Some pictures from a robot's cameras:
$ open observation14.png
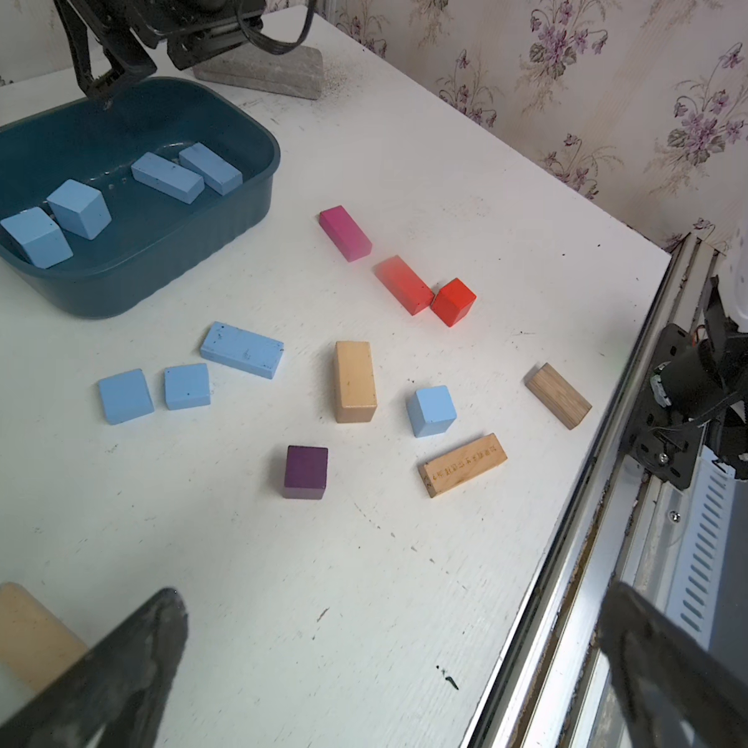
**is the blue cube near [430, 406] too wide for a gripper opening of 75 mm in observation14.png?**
no

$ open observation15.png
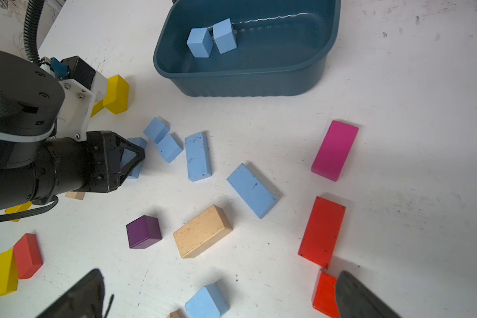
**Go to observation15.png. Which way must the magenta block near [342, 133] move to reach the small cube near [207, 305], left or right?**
left

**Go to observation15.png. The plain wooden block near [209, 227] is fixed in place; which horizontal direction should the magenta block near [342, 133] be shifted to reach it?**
left

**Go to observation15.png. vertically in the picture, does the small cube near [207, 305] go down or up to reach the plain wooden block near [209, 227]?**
up

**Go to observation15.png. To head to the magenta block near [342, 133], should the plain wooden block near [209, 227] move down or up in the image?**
up

